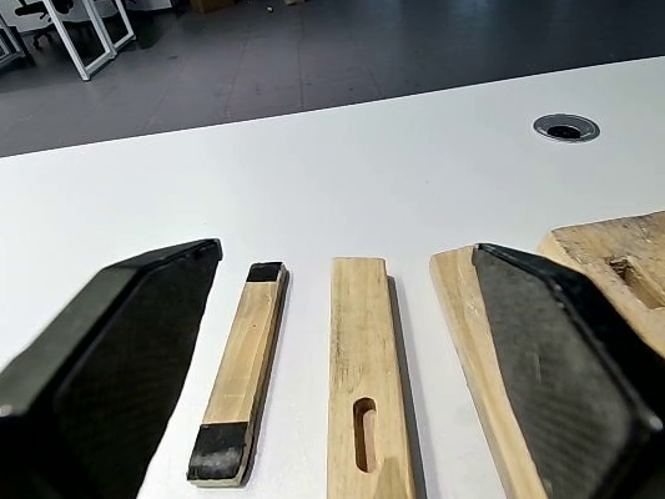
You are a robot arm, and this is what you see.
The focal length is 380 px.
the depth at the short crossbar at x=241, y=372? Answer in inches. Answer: 8.0 in.
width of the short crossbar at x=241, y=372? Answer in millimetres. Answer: 28 mm.
